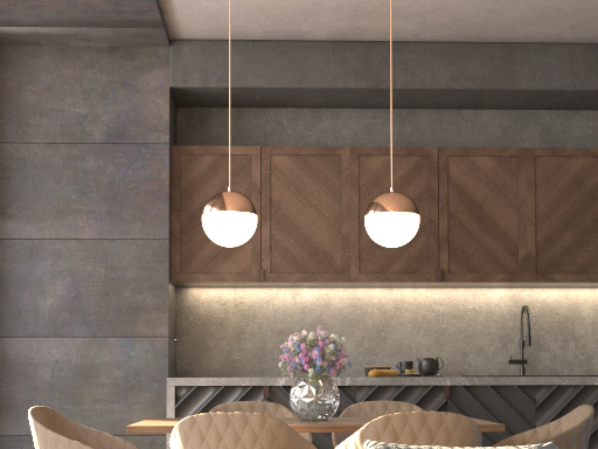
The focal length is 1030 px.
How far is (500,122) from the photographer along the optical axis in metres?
7.06

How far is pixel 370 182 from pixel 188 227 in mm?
1190

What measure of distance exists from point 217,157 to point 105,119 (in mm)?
727

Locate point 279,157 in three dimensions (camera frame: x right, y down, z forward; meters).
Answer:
(-0.12, -0.42, 6.63)

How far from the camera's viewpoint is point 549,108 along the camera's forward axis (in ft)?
23.1

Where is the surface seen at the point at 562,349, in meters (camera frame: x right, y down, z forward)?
(1.77, 0.83, 6.85)

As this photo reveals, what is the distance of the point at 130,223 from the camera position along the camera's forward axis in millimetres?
6400

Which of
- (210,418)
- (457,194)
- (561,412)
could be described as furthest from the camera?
(457,194)

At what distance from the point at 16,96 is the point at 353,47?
2107mm

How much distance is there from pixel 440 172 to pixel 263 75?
128cm

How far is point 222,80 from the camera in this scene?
655cm

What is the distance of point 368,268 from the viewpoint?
21.5 ft

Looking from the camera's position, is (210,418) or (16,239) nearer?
(210,418)

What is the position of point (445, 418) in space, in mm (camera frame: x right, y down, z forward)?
(510, 670, 3532)

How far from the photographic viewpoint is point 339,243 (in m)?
6.56

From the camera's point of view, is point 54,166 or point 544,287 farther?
point 544,287

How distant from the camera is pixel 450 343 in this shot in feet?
22.4

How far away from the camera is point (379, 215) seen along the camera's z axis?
438cm

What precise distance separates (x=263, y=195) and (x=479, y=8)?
1.72m

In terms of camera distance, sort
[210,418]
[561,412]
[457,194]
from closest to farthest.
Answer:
[210,418] < [561,412] < [457,194]

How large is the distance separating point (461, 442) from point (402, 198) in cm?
123

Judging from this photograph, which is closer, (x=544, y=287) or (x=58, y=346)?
(x=58, y=346)

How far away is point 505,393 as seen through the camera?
6235 millimetres
